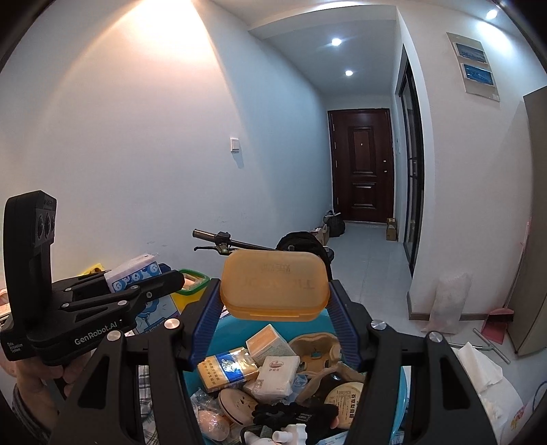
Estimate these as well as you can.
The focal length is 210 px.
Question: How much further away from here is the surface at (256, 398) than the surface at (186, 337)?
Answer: about 17 centimeters

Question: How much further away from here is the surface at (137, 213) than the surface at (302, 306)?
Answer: about 65 centimeters

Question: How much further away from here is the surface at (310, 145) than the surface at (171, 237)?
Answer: about 171 centimeters

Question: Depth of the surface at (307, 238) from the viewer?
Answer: about 115 centimeters

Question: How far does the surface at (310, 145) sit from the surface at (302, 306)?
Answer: about 283 centimeters

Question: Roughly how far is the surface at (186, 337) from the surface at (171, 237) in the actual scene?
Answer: about 97 centimeters

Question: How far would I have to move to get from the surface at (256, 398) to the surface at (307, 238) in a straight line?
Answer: about 96 centimeters

